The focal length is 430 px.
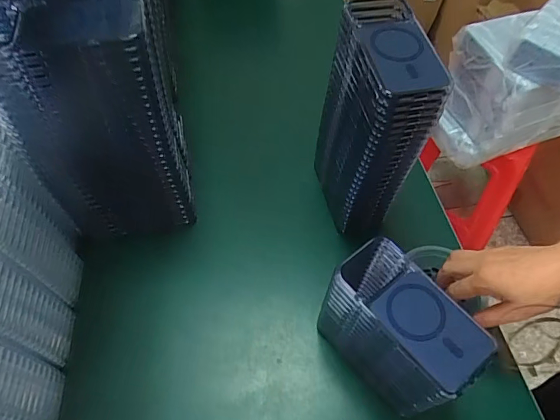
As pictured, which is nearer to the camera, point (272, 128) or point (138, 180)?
point (138, 180)

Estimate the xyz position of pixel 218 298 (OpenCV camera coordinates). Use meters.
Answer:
(-0.086, 0.123, 0.601)

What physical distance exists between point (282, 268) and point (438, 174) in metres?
1.245

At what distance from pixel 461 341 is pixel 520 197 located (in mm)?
1285

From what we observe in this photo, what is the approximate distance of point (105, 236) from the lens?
61.6cm

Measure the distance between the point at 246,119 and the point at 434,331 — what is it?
944 mm

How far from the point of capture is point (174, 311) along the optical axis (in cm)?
59.0

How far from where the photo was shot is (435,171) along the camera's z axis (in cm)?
166.3

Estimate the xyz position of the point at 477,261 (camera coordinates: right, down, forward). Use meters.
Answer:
(0.219, 0.057, 0.475)

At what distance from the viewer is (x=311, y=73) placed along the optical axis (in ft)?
3.565

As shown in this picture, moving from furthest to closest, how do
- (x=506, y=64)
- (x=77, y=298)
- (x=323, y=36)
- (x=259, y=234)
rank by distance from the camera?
(x=323, y=36), (x=506, y=64), (x=259, y=234), (x=77, y=298)

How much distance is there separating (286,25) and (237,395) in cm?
83.4

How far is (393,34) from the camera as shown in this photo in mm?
447

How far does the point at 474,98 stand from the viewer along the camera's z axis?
1.019 metres

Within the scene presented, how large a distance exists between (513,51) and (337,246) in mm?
573

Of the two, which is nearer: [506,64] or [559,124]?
[506,64]

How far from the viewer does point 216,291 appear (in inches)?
23.99

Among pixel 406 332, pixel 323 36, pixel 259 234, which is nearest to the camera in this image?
pixel 406 332

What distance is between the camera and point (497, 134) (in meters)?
0.988

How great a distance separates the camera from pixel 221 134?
4.102 ft

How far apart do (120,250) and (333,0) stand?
68.5cm

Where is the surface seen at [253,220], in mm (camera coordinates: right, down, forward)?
(-43, 17, 689)

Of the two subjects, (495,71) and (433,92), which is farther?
(495,71)
